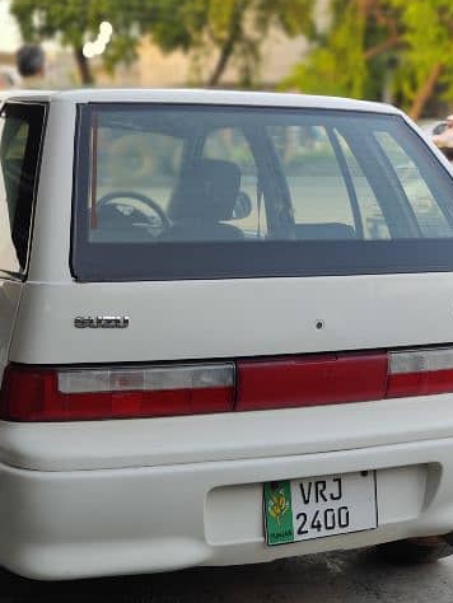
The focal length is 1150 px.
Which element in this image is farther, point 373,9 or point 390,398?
point 373,9

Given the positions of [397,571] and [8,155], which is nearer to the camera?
[8,155]

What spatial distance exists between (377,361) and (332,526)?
47 centimetres

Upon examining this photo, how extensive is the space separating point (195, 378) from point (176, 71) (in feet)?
188

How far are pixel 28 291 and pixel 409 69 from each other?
35166mm

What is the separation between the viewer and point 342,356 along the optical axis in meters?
3.14

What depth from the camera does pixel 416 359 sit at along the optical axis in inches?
128

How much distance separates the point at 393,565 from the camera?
408 cm

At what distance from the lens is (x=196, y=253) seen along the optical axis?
3084 mm

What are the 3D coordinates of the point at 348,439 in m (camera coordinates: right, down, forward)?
(0.33, 0.37, 3.09)

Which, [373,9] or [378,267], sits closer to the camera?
[378,267]

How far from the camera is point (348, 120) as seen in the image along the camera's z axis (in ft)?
12.0

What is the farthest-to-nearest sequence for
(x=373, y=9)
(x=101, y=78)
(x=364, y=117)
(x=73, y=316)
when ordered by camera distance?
(x=101, y=78)
(x=373, y=9)
(x=364, y=117)
(x=73, y=316)

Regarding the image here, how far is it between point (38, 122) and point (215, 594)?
65.0 inches

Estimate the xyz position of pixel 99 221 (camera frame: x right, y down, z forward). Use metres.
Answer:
(-0.34, -0.21, 3.05)

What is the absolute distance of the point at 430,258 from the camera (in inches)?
133

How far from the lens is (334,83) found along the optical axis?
1500 inches

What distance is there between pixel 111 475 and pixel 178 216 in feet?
2.58

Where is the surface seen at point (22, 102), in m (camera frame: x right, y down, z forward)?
(-0.60, -0.59, 3.41)

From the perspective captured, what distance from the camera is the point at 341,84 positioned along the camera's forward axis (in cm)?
3796

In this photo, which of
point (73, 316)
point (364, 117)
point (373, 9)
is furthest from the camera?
point (373, 9)

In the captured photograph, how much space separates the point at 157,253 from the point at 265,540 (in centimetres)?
81

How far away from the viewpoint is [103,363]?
290cm
